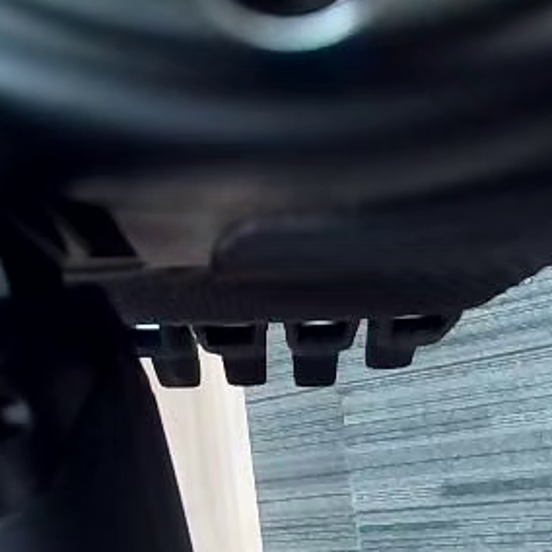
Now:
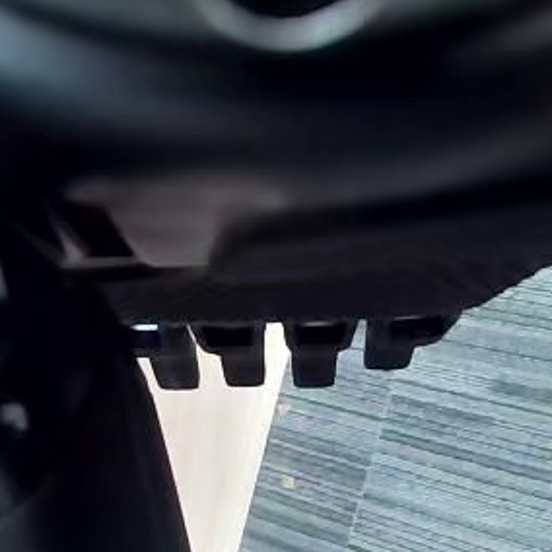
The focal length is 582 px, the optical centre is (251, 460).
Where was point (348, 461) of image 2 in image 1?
out of view
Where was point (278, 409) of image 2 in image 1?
out of view
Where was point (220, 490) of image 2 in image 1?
out of view
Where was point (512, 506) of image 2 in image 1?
out of view
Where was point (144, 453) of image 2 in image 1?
on the gripper
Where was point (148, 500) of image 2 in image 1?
on the gripper
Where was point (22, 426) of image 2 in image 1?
on the gripper
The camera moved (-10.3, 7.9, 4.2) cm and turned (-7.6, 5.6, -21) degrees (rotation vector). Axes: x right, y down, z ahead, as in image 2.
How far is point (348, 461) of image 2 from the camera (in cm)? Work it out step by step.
Same point in image 1: out of view, so can't triangulate
Depth by eye ≈ 60.4 cm
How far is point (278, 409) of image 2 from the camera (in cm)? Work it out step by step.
Same point in image 1: out of view, so can't triangulate
Depth by eye ≈ 63.1 cm
